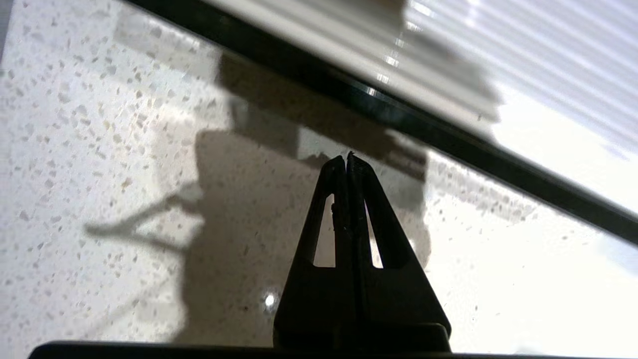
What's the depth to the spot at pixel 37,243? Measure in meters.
around 0.177 m
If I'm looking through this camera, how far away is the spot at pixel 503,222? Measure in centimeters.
around 17.7 cm
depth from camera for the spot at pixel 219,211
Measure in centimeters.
around 17.2 cm
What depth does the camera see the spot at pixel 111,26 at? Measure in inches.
around 5.8 in
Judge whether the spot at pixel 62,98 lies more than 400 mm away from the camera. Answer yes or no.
no
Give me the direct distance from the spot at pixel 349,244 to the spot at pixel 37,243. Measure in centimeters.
around 18.5 cm
